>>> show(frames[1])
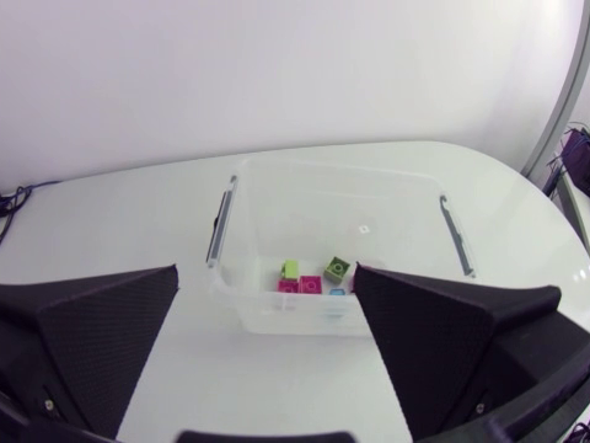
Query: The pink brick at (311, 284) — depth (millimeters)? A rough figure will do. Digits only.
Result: 413
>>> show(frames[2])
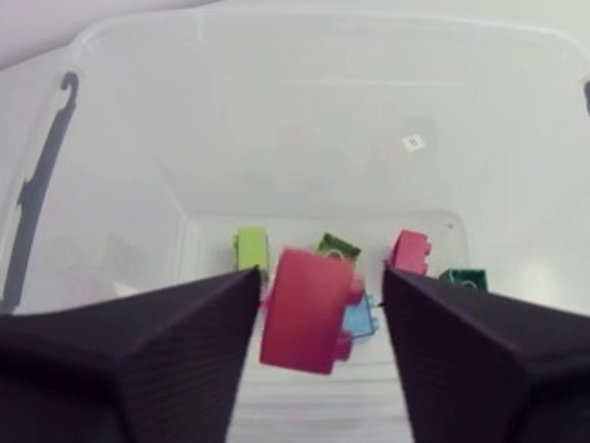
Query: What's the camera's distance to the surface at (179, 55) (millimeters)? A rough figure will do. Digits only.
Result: 201
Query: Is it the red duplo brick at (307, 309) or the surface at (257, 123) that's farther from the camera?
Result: surface at (257, 123)
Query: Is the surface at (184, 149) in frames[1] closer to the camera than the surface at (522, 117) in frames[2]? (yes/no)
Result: No.
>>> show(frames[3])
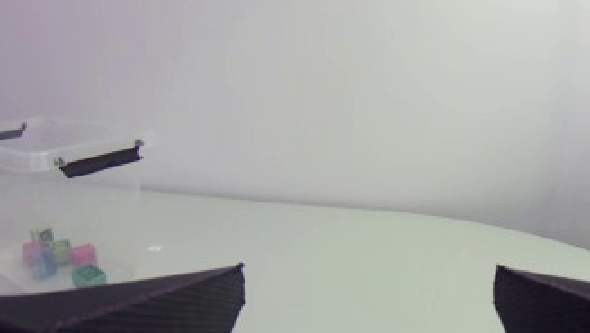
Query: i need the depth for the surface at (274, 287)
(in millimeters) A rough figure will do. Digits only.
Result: 489
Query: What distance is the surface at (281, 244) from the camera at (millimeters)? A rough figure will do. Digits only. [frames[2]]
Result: 320
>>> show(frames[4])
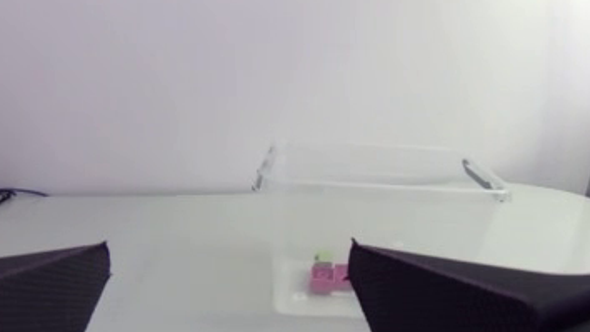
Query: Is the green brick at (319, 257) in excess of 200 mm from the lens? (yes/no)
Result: Yes.
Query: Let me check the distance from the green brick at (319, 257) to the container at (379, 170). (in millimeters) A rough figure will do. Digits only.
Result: 188
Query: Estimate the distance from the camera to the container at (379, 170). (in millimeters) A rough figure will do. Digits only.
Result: 538
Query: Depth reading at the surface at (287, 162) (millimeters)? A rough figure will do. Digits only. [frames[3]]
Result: 815
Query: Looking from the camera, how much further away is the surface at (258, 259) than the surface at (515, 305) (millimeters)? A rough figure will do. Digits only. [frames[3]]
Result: 483
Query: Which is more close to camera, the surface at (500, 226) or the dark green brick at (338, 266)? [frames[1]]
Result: dark green brick at (338, 266)
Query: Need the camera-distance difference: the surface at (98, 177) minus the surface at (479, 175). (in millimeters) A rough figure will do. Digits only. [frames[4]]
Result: 264
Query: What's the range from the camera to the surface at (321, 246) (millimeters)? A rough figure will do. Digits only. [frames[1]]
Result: 442
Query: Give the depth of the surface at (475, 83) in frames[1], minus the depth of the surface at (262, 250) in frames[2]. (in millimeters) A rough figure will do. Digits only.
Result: 374
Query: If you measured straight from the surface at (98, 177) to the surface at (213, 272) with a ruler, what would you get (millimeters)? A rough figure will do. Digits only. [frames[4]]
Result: 396
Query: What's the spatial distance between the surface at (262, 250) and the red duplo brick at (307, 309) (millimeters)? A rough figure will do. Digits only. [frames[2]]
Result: 187
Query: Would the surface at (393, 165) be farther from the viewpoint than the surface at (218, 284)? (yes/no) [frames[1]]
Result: Yes.
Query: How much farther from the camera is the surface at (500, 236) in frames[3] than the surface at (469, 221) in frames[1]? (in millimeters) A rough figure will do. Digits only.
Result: 105
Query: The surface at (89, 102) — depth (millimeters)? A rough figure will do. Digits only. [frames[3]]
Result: 825
